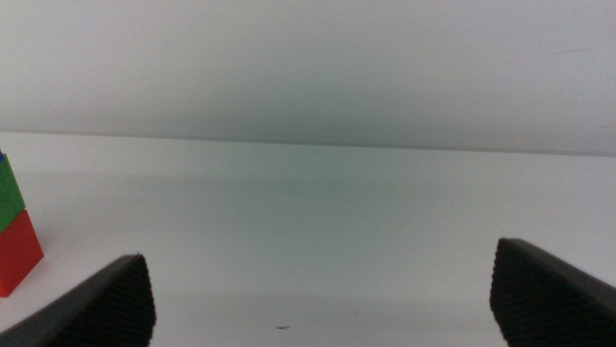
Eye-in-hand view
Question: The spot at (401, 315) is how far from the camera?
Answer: 0.332 m

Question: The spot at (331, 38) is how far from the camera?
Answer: 0.585 m

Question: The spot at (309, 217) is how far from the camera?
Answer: 0.442 m

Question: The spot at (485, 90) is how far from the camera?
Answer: 0.614 m

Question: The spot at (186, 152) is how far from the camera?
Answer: 0.560 m

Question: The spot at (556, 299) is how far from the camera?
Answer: 0.090 m

